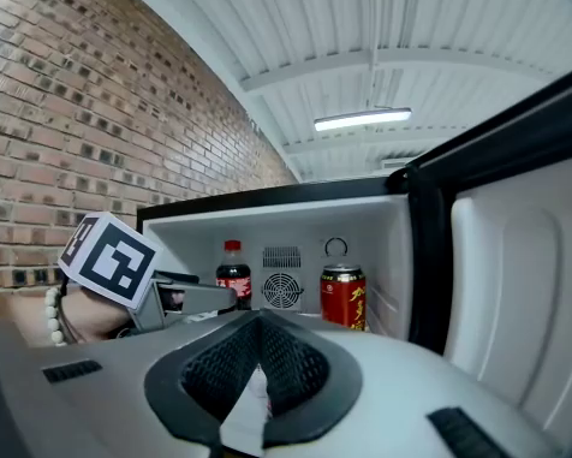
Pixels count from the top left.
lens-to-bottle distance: 288 millimetres
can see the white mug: no
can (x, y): (x=343, y=292)
